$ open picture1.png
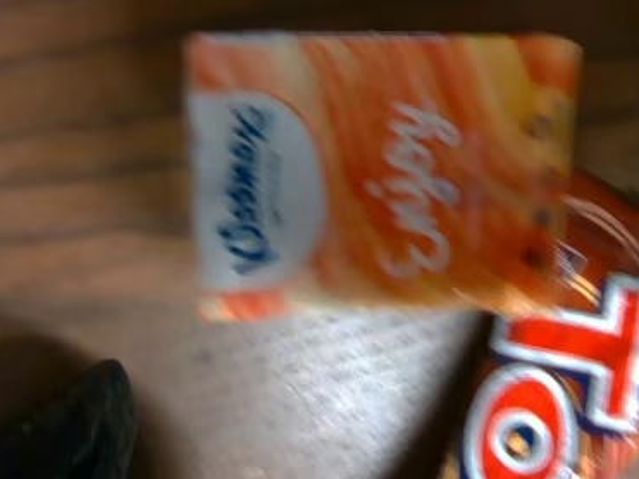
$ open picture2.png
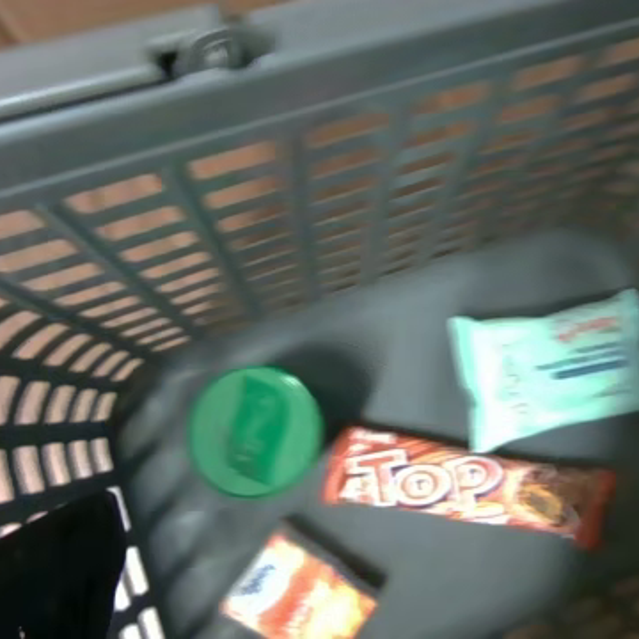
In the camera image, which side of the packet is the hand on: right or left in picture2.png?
left
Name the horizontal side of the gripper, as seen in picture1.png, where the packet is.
right
